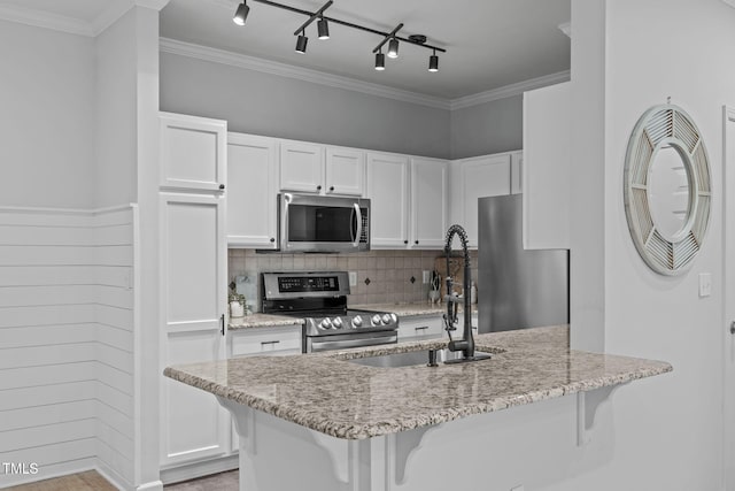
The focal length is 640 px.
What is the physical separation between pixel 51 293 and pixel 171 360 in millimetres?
862

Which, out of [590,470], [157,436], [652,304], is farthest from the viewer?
[157,436]

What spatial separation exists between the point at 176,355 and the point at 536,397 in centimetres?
259

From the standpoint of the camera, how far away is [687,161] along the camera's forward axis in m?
3.00

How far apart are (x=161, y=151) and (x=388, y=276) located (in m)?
2.48

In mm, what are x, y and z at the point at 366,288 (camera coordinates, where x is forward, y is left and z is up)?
(5484, 5, -361)

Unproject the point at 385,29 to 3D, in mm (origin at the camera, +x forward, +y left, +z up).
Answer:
(4145, -114, 1388)

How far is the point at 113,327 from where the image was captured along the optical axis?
3803mm

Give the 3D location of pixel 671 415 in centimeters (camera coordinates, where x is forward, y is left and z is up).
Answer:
(293, -138, -77)

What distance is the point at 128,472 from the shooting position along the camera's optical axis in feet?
11.8

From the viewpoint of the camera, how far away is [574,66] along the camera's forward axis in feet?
8.89

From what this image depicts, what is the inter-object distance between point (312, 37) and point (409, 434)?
3226mm

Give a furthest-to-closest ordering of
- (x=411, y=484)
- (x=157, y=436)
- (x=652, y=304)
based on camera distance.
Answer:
(x=157, y=436) → (x=652, y=304) → (x=411, y=484)

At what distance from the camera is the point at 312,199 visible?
4680 millimetres

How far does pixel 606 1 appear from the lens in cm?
261

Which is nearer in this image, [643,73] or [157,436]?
[643,73]

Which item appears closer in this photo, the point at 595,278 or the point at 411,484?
the point at 411,484

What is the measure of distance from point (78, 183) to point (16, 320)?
89 centimetres

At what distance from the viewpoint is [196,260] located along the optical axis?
3910mm

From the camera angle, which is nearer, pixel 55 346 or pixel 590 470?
pixel 590 470

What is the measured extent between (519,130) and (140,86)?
10.3 feet

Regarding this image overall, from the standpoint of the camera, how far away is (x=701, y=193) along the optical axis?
306cm

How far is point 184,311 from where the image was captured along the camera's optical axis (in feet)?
12.6
